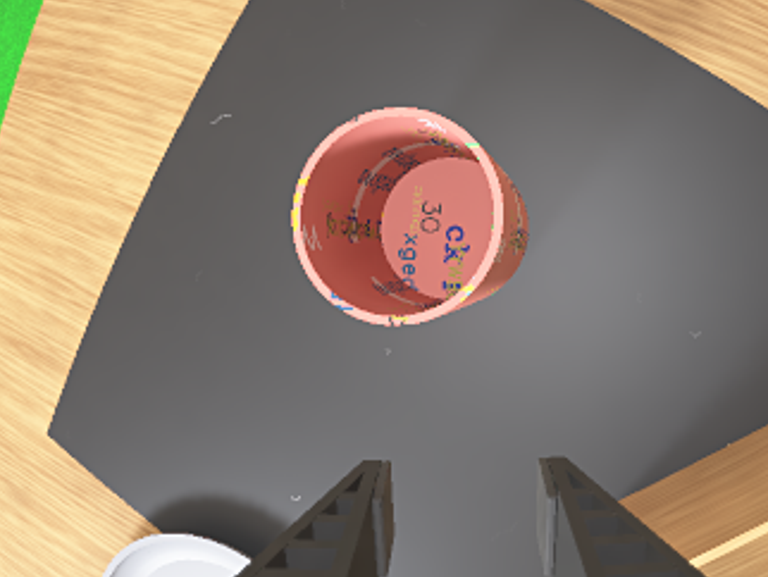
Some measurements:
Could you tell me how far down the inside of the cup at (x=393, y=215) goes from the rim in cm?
roughly 8 cm
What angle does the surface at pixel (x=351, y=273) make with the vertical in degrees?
roughly 1°
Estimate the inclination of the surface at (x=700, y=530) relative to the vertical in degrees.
roughly 0°
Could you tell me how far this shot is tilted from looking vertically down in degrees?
roughly 17°
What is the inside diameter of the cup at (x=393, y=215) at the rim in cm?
roughly 6 cm
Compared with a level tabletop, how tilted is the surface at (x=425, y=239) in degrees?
roughly 0°
